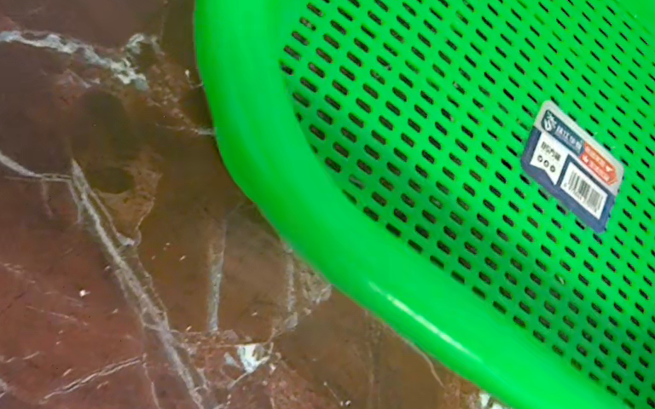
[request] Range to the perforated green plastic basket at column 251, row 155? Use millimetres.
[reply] I'd estimate 117mm.
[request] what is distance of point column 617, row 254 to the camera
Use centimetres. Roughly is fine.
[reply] It's roughly 31cm from the lens.
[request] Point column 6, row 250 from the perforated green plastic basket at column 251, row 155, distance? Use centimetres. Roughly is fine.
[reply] Close to 10cm.
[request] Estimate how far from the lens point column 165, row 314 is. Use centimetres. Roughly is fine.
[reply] I'd say 19cm.
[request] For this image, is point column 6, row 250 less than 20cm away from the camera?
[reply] Yep.
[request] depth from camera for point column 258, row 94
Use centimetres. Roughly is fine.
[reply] Approximately 12cm.
